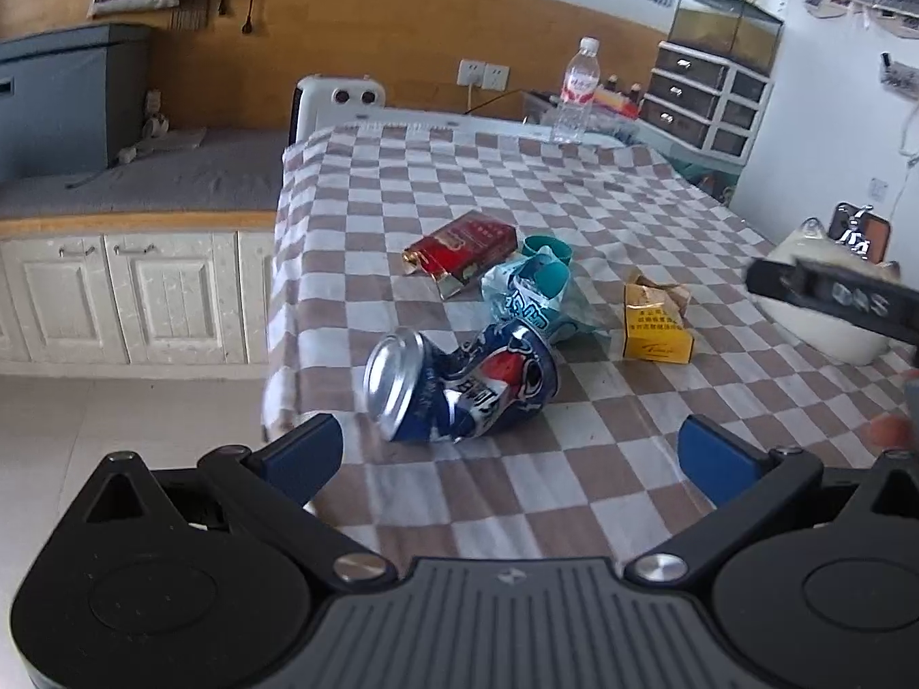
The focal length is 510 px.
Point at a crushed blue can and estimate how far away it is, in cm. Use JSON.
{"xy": [461, 386], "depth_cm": 25.3}
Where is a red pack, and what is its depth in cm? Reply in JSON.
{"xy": [462, 250], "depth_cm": 40.1}
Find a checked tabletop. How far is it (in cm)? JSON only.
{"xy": [648, 212], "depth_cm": 70.9}
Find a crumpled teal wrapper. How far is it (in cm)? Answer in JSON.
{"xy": [536, 298], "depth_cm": 33.0}
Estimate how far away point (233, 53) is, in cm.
121.7
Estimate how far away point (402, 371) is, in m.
0.245
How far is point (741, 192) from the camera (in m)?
1.431
